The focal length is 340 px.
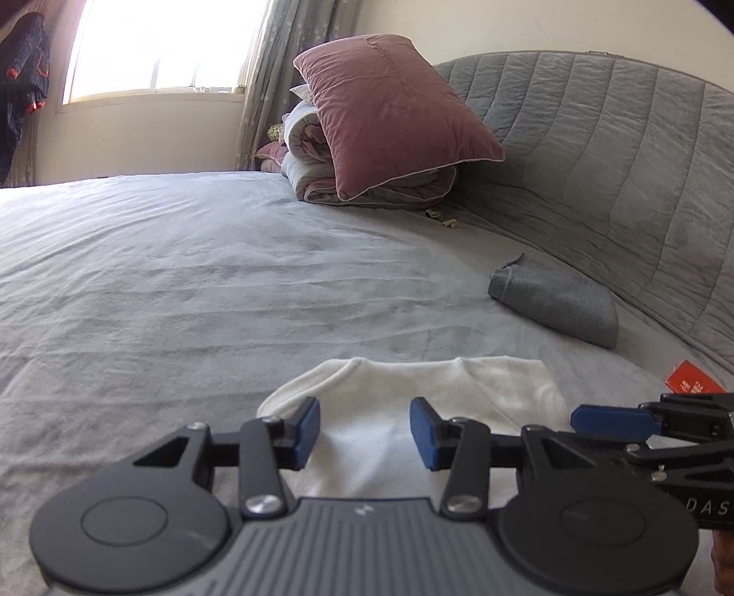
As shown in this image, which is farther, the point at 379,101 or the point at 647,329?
the point at 379,101

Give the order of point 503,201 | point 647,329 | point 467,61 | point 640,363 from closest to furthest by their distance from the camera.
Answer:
point 640,363, point 647,329, point 503,201, point 467,61

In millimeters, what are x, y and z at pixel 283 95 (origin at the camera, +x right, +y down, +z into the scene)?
(-533, -1504, 1862)

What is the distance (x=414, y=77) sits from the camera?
0.686 metres

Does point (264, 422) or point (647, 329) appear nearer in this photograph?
point (264, 422)

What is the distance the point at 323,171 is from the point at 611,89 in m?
0.829

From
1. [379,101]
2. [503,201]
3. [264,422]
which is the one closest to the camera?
[264,422]

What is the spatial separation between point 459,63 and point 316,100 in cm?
70.3

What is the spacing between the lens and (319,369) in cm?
17.8

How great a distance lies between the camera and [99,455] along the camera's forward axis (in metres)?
0.139

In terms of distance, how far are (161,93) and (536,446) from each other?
102.45 inches

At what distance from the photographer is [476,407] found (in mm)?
177

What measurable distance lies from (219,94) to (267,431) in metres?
2.520

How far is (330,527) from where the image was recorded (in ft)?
0.178

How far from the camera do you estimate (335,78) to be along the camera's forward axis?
2.368ft

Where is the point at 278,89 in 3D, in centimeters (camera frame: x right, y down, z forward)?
(-56.3, -153.6, 182.6)

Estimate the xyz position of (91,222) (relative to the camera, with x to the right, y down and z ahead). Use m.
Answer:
(-0.529, -0.194, 0.487)

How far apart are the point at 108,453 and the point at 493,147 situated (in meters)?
0.856

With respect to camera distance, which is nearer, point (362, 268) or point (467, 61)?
point (362, 268)

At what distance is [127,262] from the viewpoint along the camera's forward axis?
0.363 meters

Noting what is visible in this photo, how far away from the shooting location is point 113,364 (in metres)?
0.209

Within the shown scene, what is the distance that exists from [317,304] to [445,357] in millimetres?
142

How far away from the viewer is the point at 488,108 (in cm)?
92.0
